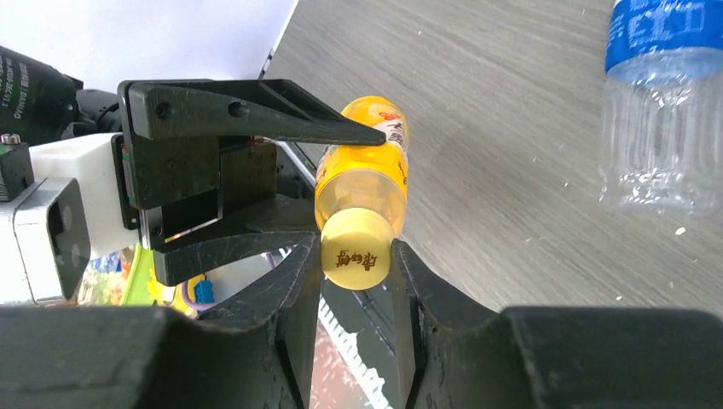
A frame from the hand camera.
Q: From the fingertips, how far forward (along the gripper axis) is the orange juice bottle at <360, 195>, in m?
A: approximately 0.030 metres
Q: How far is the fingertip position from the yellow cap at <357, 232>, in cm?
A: approximately 1.0 centimetres
